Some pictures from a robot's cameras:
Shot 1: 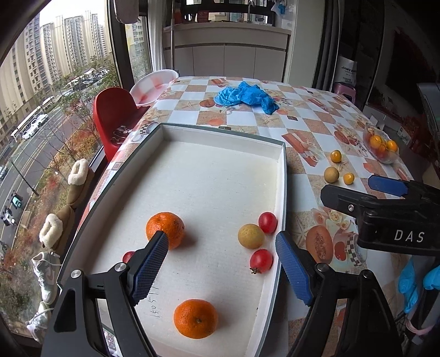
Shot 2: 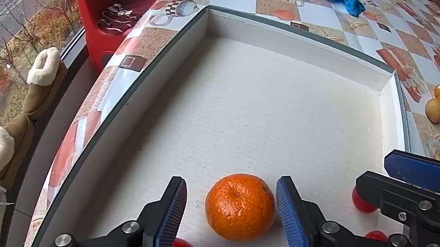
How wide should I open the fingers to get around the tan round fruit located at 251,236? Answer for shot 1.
2.5 cm
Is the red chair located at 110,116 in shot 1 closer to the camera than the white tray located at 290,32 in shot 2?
no
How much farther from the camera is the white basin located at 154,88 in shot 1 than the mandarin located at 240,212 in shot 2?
99.8 cm
